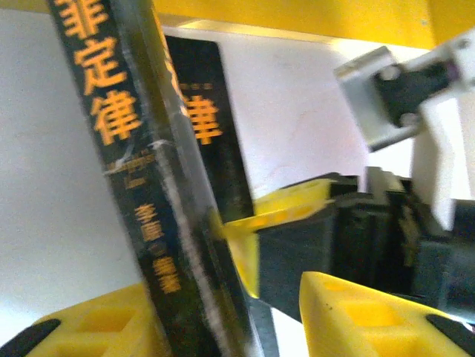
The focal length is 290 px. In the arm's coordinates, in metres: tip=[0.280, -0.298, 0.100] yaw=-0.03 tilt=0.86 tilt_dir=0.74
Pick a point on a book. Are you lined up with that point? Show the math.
Book: at (113, 39)
Spot straight below the gripper: (144, 257)
Error right in the image: about -0.048 m
Error up in the image: about 0.059 m
Image right, in the arm's axes = (cos(yaw), sin(yaw)) = (cos(-0.03), sin(-0.03)) = (1.000, -0.030)
Image up, in the arm's axes = (-sin(yaw), cos(yaw)) = (0.030, 1.000)
Move = error right * image right + error up * image up = -0.048 * (1.000, -0.030) + 0.059 * (0.030, 1.000) = (-0.046, 0.060) m
Target = tip + move = (0.280, -0.298) + (-0.046, 0.060) = (0.234, -0.238) m
Distance to move = sqrt((-0.046)^2 + 0.060^2) = 0.076 m
Lined up (within 0.02 m)? 0.076 >= 0.02, so no
